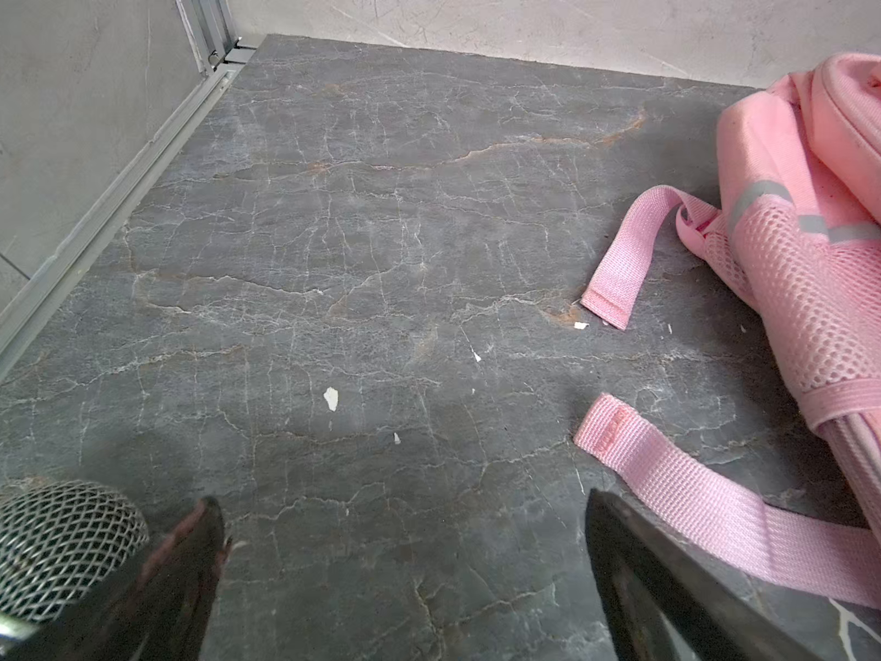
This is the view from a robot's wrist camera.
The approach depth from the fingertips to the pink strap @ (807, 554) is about 2.3 centimeters.
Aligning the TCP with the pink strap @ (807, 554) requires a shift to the right.
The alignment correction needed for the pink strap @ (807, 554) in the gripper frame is 14.8 centimeters right and 4.6 centimeters down.
